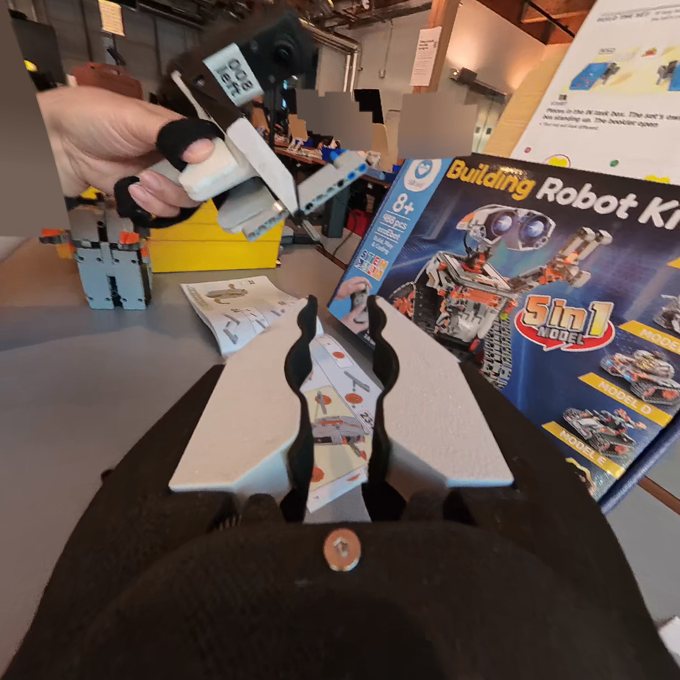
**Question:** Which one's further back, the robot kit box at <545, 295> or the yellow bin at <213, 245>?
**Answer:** The yellow bin.

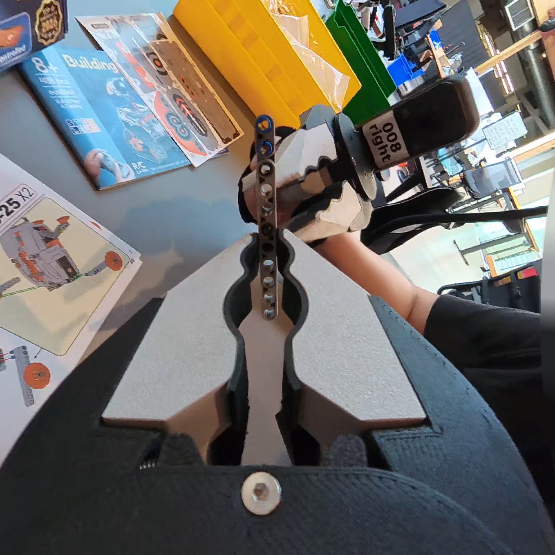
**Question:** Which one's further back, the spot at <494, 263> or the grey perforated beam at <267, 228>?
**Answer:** The spot at <494, 263>.

